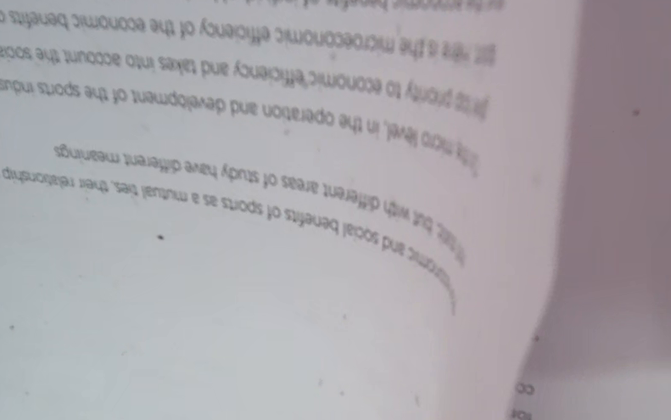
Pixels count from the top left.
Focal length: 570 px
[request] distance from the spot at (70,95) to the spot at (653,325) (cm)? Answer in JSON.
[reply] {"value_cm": 12.6}
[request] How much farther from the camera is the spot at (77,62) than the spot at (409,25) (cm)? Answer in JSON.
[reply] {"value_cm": 2.9}
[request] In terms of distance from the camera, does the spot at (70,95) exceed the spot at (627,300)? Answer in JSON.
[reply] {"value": true}
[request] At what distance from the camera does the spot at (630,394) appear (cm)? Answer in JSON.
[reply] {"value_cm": 10.4}
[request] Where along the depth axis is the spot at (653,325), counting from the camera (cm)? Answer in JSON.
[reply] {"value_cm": 9.9}
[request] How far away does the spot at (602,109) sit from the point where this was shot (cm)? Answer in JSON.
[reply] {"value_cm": 9.3}
